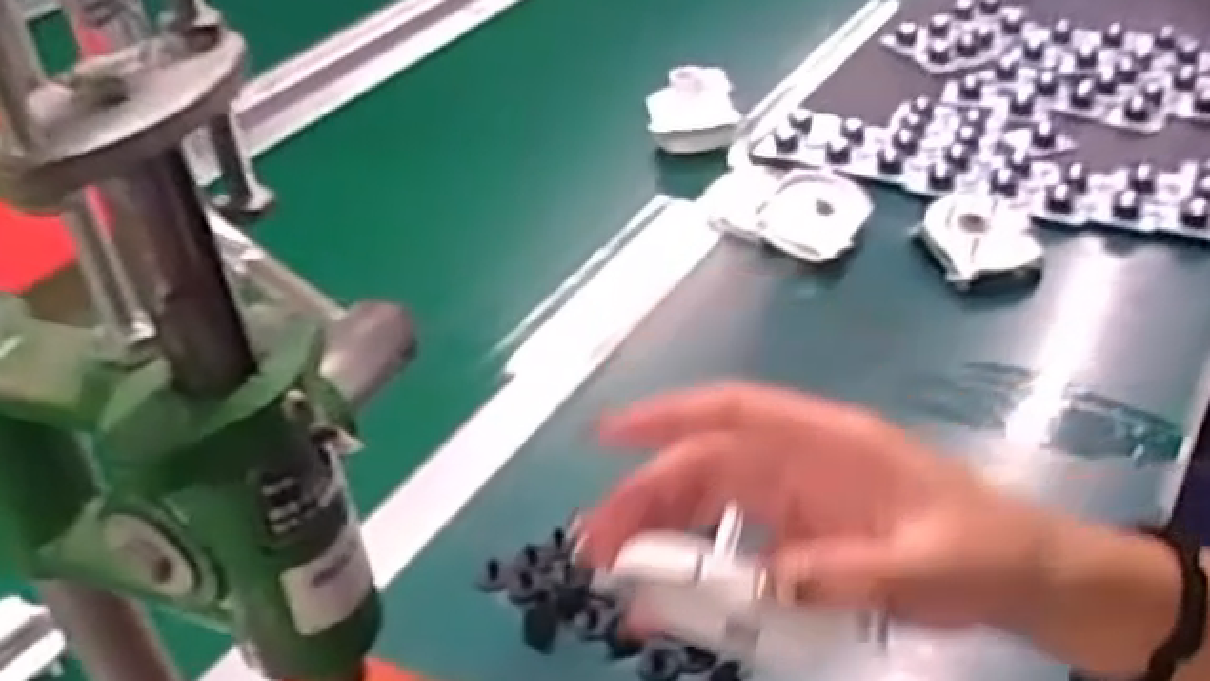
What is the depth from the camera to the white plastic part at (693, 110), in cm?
96.0
